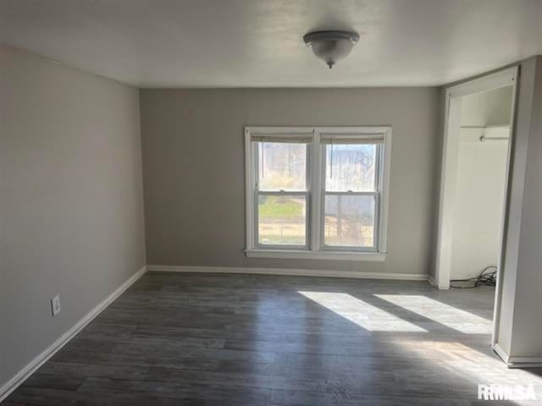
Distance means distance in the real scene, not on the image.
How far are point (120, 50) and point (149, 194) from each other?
2252 mm

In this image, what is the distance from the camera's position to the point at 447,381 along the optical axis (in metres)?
2.46

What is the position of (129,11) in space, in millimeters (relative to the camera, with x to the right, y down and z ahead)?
(-633, -856, 1654)

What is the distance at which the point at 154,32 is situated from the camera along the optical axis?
1977mm

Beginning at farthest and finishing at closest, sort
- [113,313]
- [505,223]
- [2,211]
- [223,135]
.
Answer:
[223,135]
[113,313]
[505,223]
[2,211]

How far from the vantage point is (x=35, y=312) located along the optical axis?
103 inches

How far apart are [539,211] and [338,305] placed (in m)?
1.85

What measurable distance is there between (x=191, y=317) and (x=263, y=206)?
1.60 m

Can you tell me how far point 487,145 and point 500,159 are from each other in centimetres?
21

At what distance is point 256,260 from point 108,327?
1.82 m

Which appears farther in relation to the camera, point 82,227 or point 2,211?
point 82,227

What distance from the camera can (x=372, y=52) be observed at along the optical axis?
2.42 metres

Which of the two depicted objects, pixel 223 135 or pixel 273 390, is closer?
pixel 273 390

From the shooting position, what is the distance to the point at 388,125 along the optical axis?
4070 millimetres

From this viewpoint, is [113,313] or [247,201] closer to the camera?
[113,313]

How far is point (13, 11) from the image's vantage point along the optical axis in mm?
1662

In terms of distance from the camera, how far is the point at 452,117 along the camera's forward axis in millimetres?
3764

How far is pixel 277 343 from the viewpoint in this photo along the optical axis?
292cm

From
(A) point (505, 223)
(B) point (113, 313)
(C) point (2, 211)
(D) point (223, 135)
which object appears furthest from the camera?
(D) point (223, 135)

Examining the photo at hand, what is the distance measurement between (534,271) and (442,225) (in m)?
1.39

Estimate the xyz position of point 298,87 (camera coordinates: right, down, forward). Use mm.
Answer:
(301, -1264, 4055)

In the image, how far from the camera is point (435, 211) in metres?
4.11

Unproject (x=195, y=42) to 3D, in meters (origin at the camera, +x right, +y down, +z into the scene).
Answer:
(-0.45, -0.95, 2.19)
